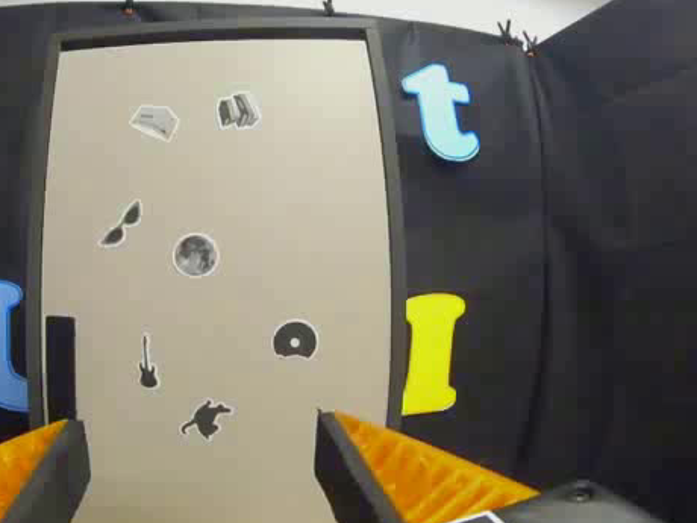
- Depth estimate for the dark vertical handle at x=58, y=370, please.
- ~36.4 cm
- How far away does the spot at x=32, y=211 sit from the point where this was shot?
- ~37.8 cm
- The spot at x=329, y=367 and the spot at x=499, y=6: which one is nearer to the camera?
- The spot at x=329, y=367
- Give the 3D distance separating the dark vertical handle at x=58, y=370 and the spot at x=329, y=367.
- ~24.2 cm
